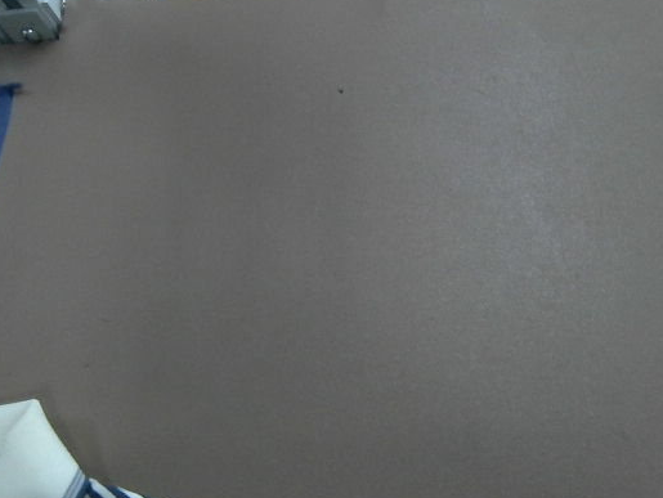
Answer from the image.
The z-distance from the camera to the point at (652, 355) is 9.1 inches.
In the real scene, the point at (564, 101) and the point at (437, 377) are separated by 5.8 inches, point to point.
A straight line from the point at (52, 431) to the point at (471, 444) would be 6.7 inches long.
Measured from the camera, the point at (242, 129) is 11.9 inches away.
The point at (437, 377) appears at a camera distance of 9.4 inches.
Seen from the camera, the point at (52, 431) lies at a depth of 9.6 inches.
Along the camera's viewing axis, the point at (175, 418) is 9.6 inches out.
Along the camera's viewing axis, the point at (564, 101) is 11.2 inches out.
